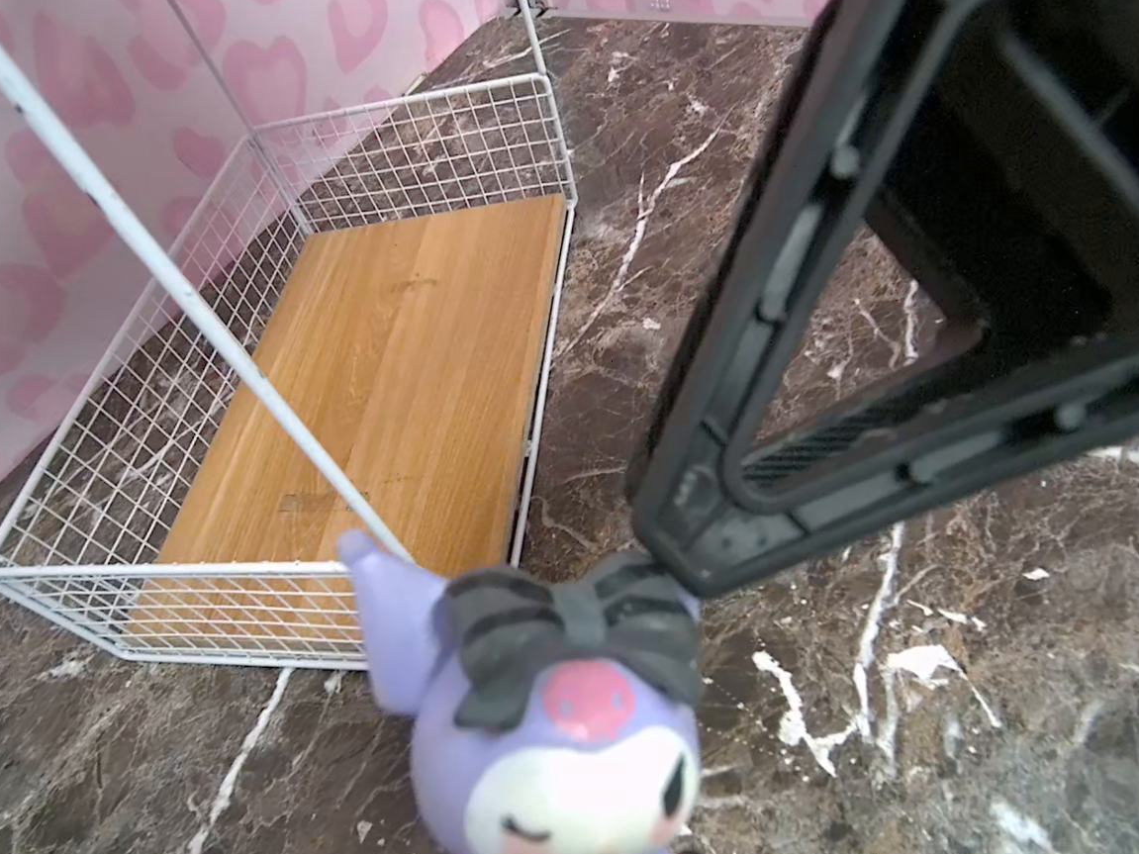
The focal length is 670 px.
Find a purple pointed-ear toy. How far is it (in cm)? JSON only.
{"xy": [545, 683], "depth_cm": 7.5}
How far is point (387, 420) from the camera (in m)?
0.36
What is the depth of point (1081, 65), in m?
0.07
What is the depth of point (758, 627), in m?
0.26
